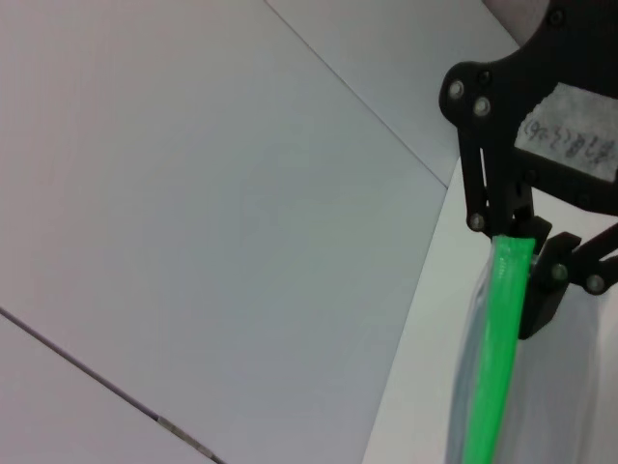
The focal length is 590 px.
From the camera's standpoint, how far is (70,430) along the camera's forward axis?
338 millimetres

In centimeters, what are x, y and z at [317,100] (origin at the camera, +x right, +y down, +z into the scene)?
(1.3, -12.1, 53.1)

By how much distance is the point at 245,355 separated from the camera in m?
0.423

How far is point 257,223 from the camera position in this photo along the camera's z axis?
458 millimetres

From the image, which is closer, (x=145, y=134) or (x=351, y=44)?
(x=145, y=134)

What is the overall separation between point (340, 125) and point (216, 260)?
19.2cm

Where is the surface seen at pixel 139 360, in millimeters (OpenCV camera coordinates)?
(-103, 79, 374)

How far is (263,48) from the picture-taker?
503mm

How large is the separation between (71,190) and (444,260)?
335mm

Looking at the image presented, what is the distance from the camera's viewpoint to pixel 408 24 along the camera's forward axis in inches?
24.63

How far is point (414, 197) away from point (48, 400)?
384 mm

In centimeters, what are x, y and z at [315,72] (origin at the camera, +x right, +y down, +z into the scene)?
(1.1, -14.8, 53.6)

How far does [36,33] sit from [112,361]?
0.707ft

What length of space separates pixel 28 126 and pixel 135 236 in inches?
3.67

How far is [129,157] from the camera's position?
0.404m

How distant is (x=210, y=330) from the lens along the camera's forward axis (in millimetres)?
411

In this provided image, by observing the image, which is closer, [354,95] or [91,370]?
[91,370]

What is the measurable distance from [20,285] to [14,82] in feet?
0.417

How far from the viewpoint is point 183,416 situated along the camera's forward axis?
384 millimetres

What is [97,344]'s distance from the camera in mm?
360
